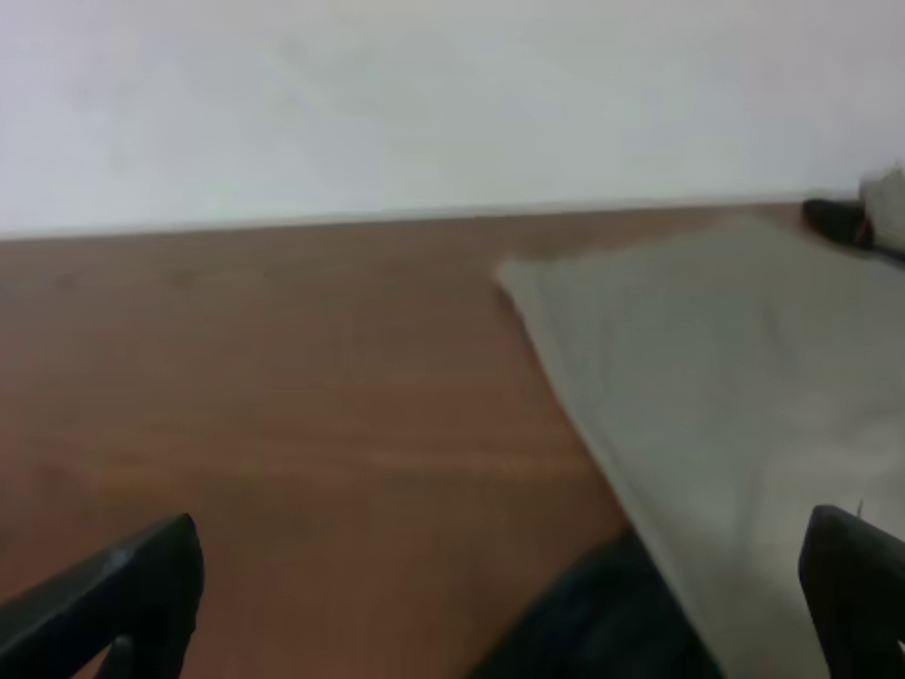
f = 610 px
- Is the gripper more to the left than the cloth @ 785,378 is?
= yes
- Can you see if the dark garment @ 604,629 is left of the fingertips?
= no
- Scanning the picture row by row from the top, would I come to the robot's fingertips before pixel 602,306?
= no
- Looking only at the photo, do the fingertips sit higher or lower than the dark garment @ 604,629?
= higher
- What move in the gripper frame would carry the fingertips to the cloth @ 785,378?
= right: 173 mm, down: 104 mm, forward: 254 mm
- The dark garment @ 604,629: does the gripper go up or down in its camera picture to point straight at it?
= down
